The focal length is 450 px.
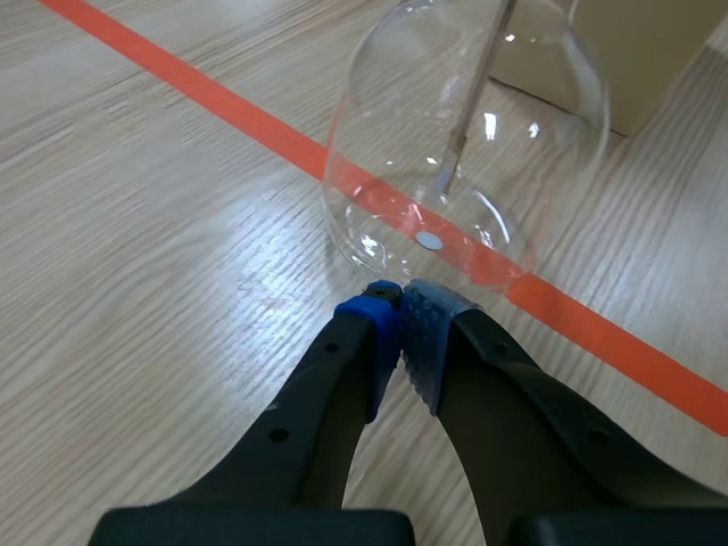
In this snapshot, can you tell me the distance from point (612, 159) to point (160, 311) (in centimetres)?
24.4

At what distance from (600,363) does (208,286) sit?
0.156 metres

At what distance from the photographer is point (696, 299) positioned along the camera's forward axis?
0.199 metres

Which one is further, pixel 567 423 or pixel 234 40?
pixel 234 40

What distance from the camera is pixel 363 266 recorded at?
198 millimetres

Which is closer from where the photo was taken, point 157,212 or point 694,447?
point 694,447

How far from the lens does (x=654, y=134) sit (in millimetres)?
267

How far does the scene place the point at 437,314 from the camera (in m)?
0.125

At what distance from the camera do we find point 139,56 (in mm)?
249

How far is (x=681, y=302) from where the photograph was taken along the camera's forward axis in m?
0.198

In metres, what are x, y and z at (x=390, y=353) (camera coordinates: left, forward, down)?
(-0.007, 0.141, 0.022)

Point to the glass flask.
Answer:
(455,148)

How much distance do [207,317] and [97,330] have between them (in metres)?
0.038

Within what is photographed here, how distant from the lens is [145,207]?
0.627 ft

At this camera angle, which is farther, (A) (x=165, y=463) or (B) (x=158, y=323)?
(B) (x=158, y=323)

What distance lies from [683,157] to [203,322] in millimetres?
276

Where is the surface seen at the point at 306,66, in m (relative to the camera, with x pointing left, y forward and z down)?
(0.036, 0.260, -0.126)

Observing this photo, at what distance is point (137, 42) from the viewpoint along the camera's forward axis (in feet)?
0.842
